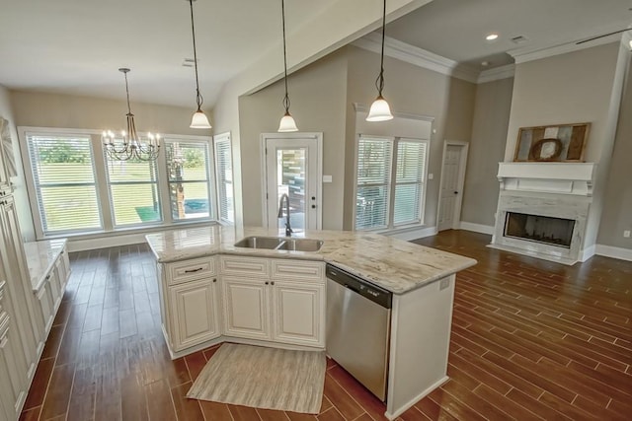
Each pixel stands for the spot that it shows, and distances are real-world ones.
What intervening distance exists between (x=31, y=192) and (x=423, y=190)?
6.94 meters

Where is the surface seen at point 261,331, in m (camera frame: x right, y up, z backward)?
(-0.47, -1.04, -2.42)

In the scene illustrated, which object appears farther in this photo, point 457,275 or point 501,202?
point 501,202

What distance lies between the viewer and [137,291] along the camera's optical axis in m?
3.55

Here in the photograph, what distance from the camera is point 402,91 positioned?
4.96 m

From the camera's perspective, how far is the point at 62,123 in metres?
4.73

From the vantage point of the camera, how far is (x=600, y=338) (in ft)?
8.56

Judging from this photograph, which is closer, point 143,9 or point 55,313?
point 143,9

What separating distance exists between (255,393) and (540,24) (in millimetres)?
5647

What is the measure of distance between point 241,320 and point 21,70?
14.2ft

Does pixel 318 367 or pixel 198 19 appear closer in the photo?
pixel 318 367

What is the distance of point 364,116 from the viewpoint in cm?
460

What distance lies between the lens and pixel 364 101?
4500 millimetres

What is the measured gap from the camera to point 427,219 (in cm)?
605

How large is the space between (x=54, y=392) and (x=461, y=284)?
4175 mm

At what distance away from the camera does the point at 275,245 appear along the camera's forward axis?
2758 mm

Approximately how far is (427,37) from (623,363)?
180 inches

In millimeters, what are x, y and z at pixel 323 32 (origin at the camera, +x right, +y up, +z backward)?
(71, 1707, -2693)

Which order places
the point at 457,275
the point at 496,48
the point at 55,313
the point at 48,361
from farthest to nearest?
the point at 496,48 > the point at 457,275 > the point at 55,313 > the point at 48,361

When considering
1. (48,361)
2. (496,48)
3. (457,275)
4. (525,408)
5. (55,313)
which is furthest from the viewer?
(496,48)

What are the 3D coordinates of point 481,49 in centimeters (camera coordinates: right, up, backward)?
(287, 279, -489)

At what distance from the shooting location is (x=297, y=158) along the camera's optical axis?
463 centimetres

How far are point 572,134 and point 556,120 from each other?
345mm
